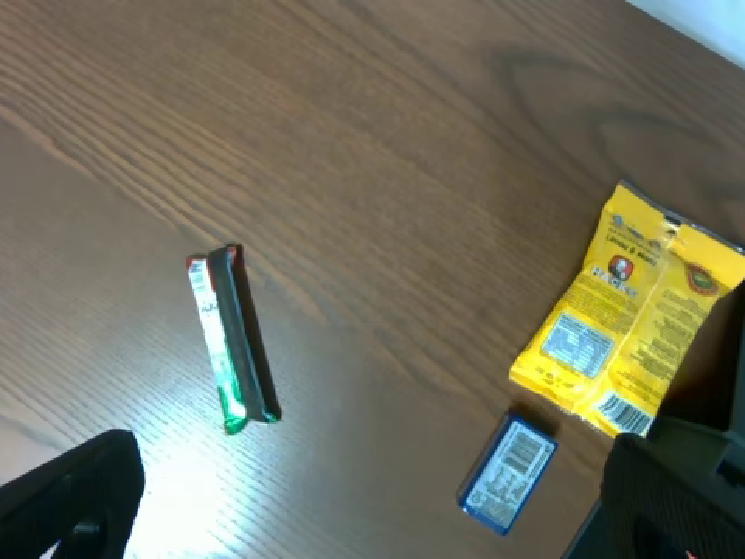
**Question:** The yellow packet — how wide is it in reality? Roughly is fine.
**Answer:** 9 cm.

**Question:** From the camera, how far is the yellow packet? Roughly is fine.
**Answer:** 36 cm.

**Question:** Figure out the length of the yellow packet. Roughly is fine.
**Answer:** 16 cm.

